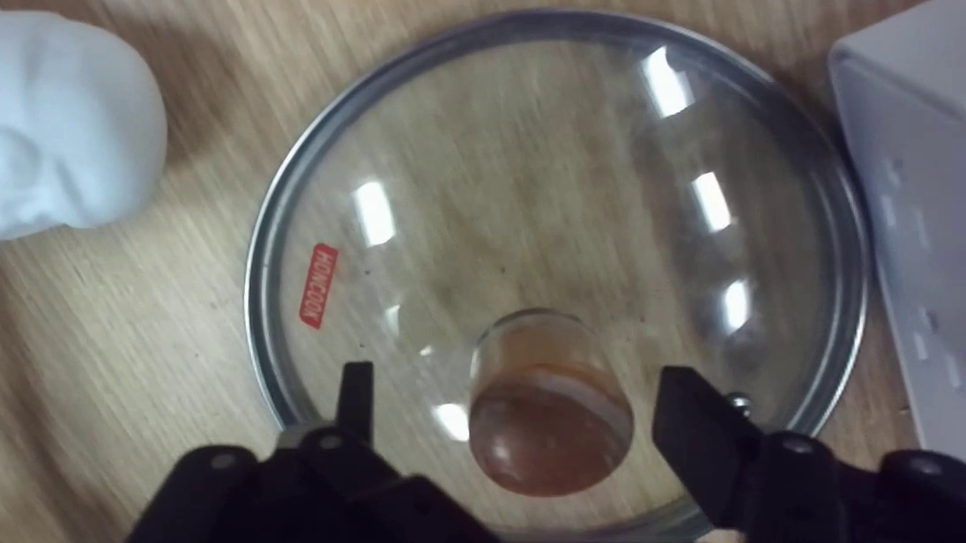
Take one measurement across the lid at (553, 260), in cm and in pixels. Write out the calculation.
True size ≈ 17.8 cm
Edge pixels: (302, 137), (835, 399)
Size in pixels = √((835 - 302)² + (399 - 137)²) = 594 px
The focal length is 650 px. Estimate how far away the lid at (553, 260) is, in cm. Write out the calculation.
Distance = focal length × true size / size in pixels = 650 × 17.8 / 594 = 19.5 cm
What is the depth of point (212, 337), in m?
0.225
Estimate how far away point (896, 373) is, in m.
0.197
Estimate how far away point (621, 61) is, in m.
0.172
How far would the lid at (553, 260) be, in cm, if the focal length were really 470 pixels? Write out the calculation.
Distance = focal length × true size / size in pixels = 470 × 17.8 / 594 = 14.1 cm
